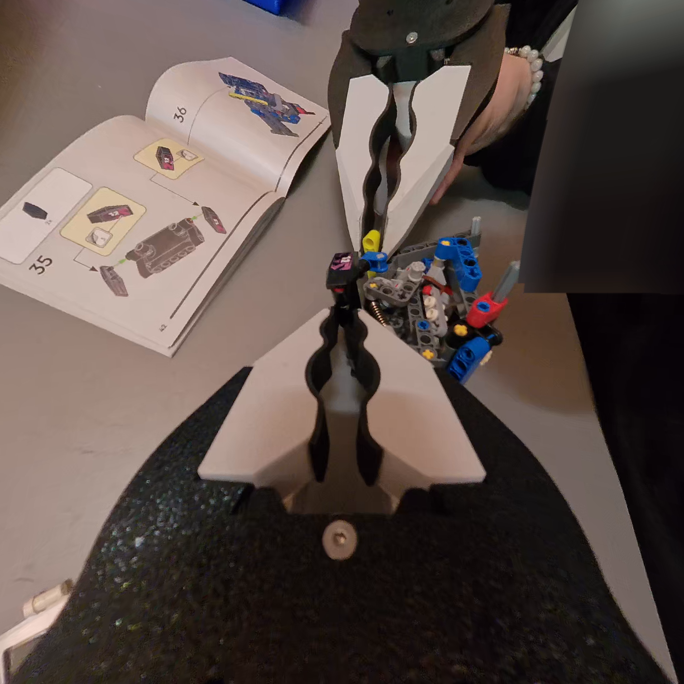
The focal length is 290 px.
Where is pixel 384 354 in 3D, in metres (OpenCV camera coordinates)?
(0.015, 0.005, 0.102)

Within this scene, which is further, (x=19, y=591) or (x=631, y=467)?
(x=631, y=467)

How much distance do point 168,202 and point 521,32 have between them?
3.354ft

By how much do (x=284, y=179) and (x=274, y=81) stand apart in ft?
0.437

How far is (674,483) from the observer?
18.3 centimetres

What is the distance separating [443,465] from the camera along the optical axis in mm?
66

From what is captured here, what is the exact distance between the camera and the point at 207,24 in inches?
10.52

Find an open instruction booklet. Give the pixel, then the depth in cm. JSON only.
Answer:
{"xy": [147, 206], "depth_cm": 16.1}

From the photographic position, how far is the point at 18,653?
0.311 feet

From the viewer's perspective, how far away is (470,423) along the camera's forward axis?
77 mm

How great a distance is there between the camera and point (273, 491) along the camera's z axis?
0.060 metres

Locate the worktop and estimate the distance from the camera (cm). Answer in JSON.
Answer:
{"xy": [73, 407], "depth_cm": 12.5}

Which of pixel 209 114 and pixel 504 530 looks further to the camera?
pixel 209 114

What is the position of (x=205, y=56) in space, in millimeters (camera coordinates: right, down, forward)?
(-116, -244, 248)

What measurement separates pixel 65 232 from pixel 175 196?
0.056 m

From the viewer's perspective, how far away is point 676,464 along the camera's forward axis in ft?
0.604

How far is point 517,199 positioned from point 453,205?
9.3 cm

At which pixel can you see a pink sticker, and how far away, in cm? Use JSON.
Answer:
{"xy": [342, 263], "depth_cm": 13.2}

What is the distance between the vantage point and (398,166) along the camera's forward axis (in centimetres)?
14.9

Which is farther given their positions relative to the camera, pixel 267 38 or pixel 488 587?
pixel 267 38
